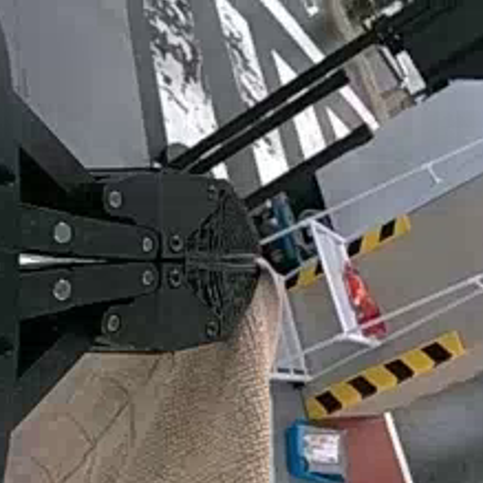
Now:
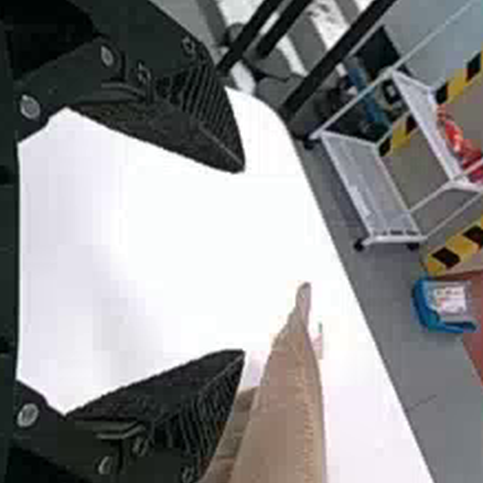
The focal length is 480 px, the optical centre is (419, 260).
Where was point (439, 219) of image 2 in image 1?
[328, 363]
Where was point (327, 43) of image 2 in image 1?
[263, 179]
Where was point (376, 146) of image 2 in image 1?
[284, 279]
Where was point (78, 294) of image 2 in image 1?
out of view
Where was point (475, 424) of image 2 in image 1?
out of view
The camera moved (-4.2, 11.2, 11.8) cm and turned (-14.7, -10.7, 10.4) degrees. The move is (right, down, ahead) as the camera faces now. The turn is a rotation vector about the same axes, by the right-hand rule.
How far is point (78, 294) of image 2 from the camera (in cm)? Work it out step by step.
In image 1: out of view, so can't triangulate
Estimated depth ~ 27.7 cm
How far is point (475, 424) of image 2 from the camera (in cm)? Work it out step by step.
In image 1: out of view, so can't triangulate
Estimated depth ~ 189.5 cm
